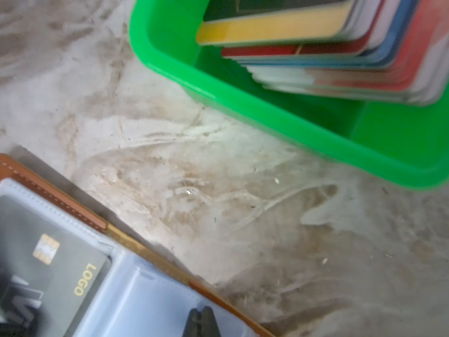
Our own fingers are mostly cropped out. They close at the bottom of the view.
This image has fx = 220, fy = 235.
> Estimate the left/right move needed to align the gripper with the green tray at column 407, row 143.
[A] right by 63 mm [B] left by 63 mm
[A]
> Give the along-axis distance from the fingertip plane to the green tray.
6 mm
> Operator here: in the gripper camera, should I jog up or down to aim at the green tray?
[A] up [B] down
[A]
